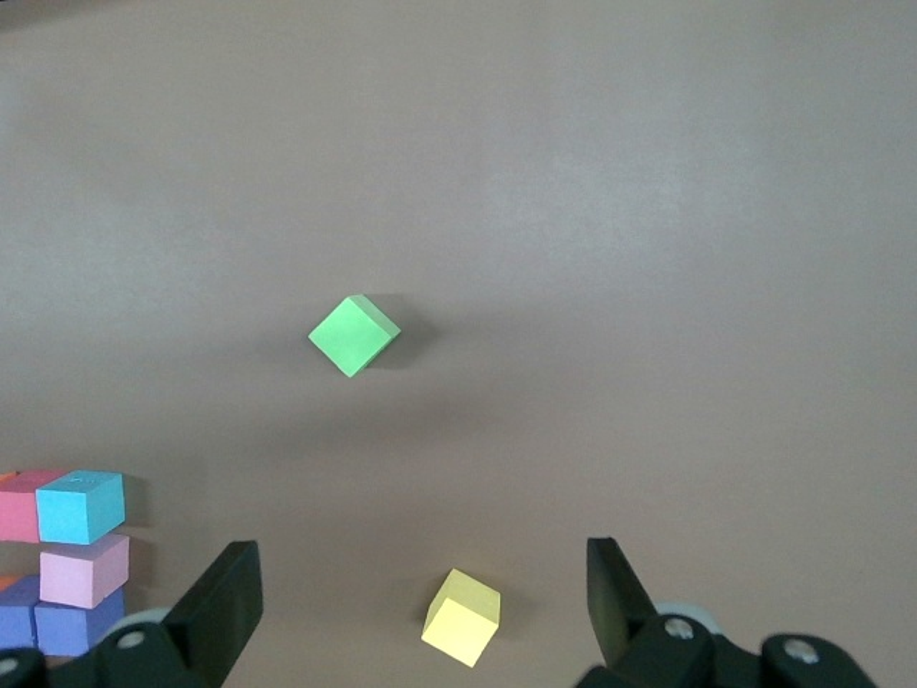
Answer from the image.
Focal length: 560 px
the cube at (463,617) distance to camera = 0.588 meters
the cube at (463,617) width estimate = 0.073 meters
